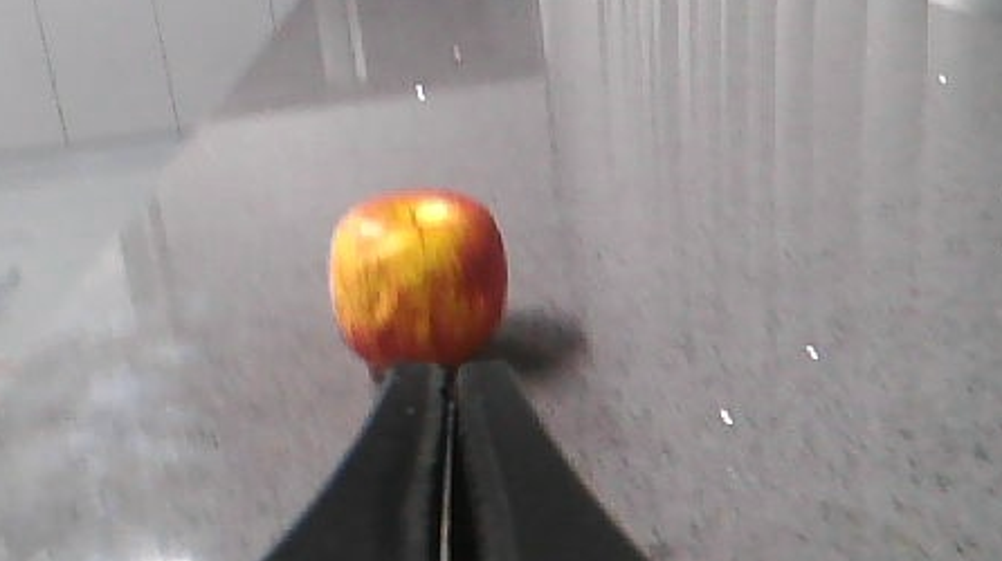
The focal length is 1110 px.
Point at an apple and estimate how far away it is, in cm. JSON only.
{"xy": [416, 256], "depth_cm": 41.7}
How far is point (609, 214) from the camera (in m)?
0.593
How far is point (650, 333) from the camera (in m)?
0.454
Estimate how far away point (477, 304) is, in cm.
42.4
